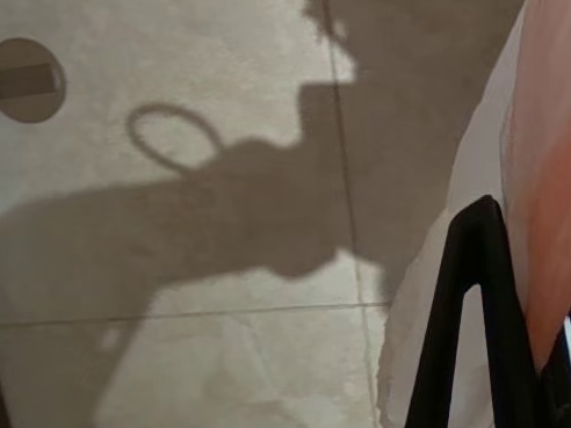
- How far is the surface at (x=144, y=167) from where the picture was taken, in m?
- 0.595 m
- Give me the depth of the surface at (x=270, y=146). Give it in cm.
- 56.6 cm
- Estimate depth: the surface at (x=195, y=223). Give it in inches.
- 23.4 in
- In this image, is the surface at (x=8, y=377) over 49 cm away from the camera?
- Yep
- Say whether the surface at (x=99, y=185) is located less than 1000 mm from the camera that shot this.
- Yep
